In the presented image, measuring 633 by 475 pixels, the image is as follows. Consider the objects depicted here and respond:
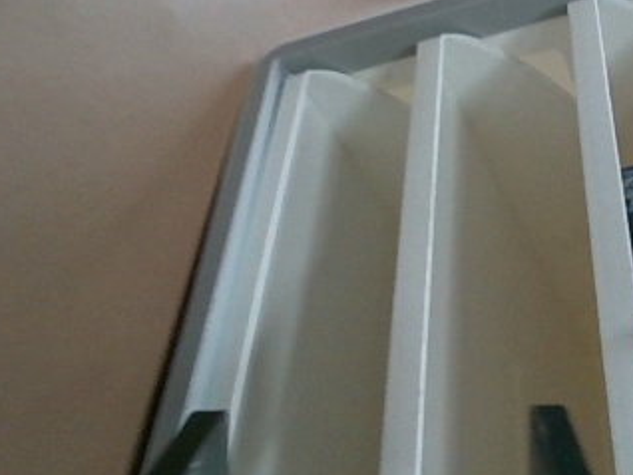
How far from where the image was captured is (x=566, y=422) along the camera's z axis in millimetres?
145

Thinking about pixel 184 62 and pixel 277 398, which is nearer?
pixel 277 398

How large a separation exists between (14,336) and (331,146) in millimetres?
166

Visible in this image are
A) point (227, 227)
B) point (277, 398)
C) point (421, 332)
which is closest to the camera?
point (421, 332)

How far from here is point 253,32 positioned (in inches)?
14.29

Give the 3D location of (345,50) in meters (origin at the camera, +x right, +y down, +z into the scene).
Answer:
(0.013, -0.084, 0.343)

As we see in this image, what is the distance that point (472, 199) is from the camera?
31.8 cm

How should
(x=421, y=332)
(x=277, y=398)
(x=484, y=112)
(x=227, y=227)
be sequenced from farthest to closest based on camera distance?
(x=484, y=112)
(x=227, y=227)
(x=277, y=398)
(x=421, y=332)

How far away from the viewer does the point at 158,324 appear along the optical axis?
0.28m

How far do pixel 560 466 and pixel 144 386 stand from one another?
0.17m

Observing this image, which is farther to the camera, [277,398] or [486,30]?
[486,30]

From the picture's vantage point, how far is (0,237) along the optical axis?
227mm

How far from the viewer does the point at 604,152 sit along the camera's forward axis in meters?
0.25

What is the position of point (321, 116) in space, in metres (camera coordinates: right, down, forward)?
(0.003, -0.055, 0.349)

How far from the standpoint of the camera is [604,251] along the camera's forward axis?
0.23 meters

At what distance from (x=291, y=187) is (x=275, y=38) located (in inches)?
3.84

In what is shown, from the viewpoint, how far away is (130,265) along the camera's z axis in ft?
0.89

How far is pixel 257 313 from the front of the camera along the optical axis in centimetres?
28.9

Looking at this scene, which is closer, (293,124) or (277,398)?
(277,398)

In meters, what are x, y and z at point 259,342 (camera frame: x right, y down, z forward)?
(-0.019, 0.037, 0.286)

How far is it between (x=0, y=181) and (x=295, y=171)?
127 mm

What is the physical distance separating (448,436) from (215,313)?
9.4cm

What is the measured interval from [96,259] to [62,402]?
4.4cm
